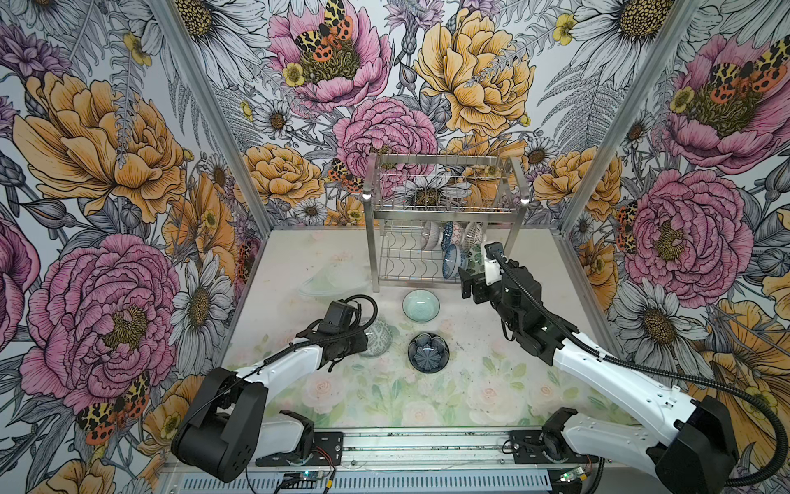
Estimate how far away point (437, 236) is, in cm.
107.6
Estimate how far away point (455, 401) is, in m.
0.83
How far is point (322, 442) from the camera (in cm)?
75.5
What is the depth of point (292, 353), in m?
0.56
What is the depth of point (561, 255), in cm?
115.9
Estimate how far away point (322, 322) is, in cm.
71.2
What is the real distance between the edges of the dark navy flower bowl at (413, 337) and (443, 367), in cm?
11.3
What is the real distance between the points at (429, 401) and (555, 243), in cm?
76.3
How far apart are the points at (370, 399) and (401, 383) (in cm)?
9.0
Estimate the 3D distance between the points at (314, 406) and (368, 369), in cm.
16.3
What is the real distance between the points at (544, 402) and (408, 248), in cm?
62.0
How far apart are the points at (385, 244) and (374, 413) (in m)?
0.56
